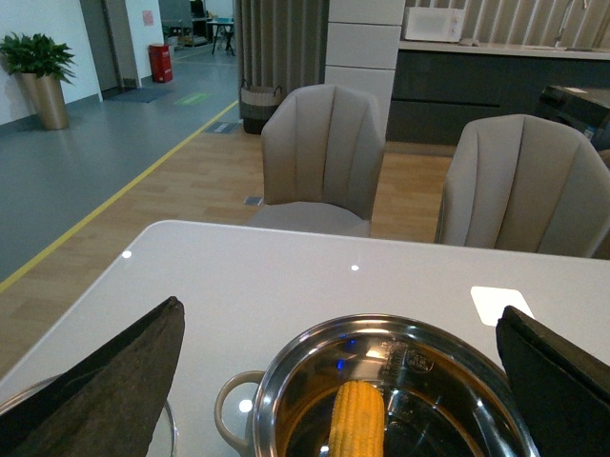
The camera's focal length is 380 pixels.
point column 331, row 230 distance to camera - 140.7 cm
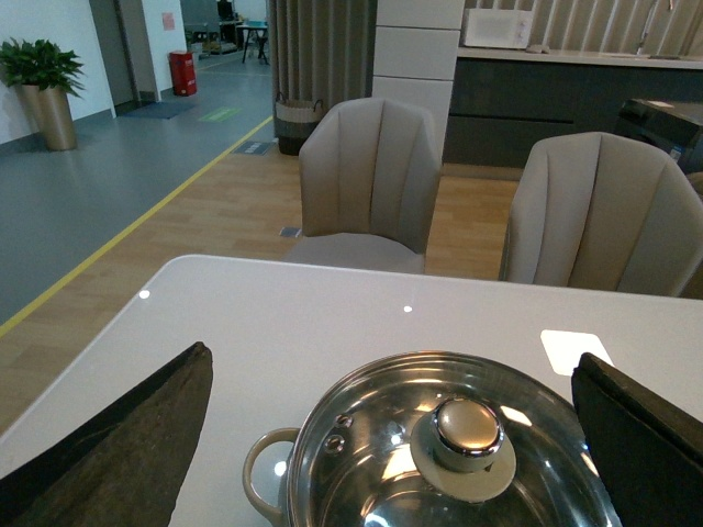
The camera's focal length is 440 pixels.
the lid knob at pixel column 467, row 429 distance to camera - 27.5 cm
